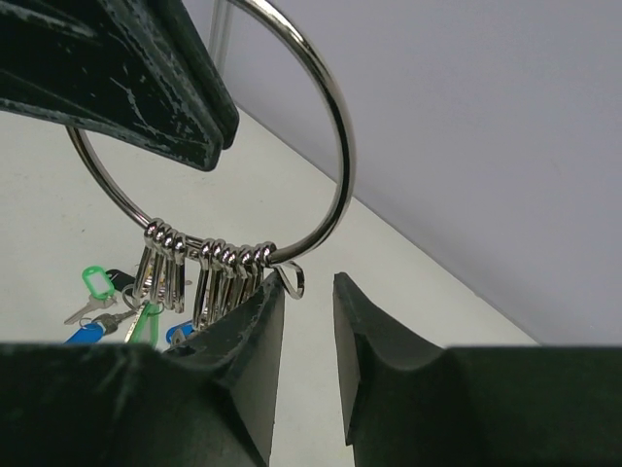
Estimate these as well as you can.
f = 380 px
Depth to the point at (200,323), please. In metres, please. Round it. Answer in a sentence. It's roughly 0.15 m from the lens.
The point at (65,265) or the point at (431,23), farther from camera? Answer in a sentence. The more distant is the point at (431,23).
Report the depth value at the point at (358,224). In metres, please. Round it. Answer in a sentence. The depth is 0.66 m.
